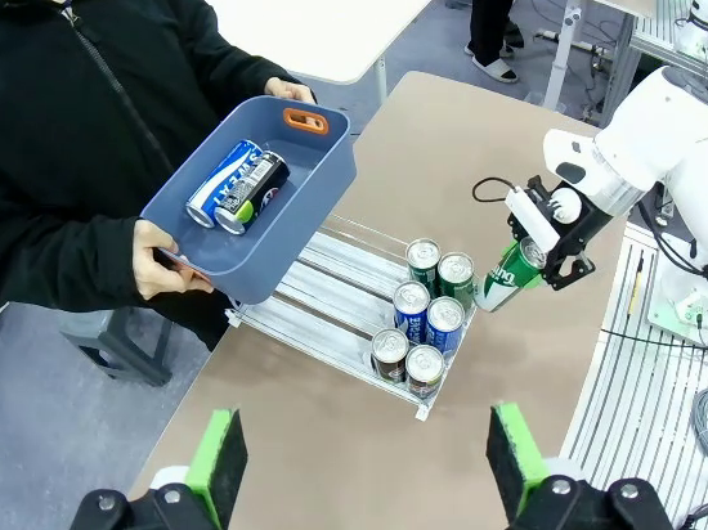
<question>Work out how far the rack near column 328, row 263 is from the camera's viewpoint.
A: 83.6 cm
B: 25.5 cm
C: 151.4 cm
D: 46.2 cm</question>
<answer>A</answer>
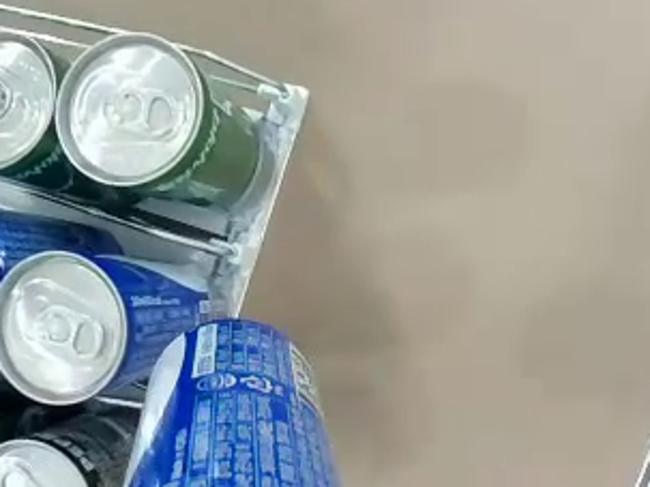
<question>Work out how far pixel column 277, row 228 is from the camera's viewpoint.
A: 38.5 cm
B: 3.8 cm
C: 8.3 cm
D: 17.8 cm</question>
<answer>A</answer>
